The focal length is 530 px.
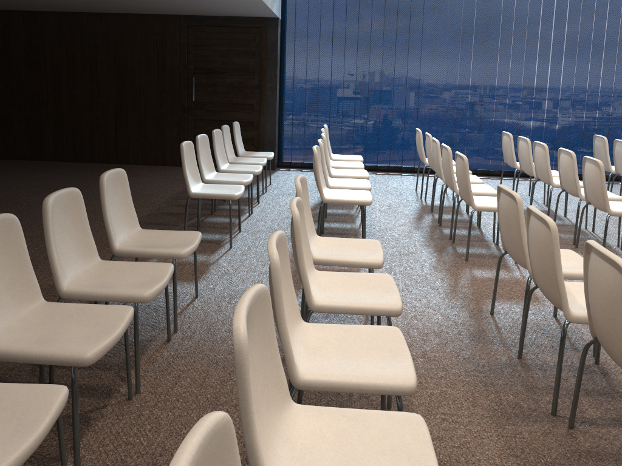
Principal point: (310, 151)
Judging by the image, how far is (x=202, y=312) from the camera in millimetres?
3381

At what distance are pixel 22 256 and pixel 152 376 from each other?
0.88m

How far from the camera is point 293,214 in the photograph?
7.99 feet

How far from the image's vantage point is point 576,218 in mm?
5080

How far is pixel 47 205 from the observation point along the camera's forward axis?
248 cm

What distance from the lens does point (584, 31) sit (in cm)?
841

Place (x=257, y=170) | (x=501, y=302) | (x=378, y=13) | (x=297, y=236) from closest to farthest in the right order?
(x=297, y=236) → (x=501, y=302) → (x=257, y=170) → (x=378, y=13)

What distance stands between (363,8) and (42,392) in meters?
7.70

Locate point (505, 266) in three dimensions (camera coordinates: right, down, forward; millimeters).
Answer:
(1618, 961, 4438)

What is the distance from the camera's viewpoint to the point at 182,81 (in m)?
8.63

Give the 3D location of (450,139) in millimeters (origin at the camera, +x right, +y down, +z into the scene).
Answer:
(2293, -181, 8758)

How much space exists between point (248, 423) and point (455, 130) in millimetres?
7921

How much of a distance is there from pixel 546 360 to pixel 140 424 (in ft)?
6.96

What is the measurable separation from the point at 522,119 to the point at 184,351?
7233mm

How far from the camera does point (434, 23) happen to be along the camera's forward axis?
28.0 ft

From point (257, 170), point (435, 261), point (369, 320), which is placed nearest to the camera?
point (369, 320)

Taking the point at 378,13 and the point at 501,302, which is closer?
the point at 501,302

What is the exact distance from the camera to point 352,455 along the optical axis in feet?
4.84

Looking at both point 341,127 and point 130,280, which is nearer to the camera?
point 130,280

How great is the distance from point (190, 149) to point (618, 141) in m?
5.07

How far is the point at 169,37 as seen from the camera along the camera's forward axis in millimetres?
8541

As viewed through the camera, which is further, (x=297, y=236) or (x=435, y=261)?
(x=435, y=261)

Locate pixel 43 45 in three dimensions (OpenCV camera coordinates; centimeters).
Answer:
(-436, -172, 867)
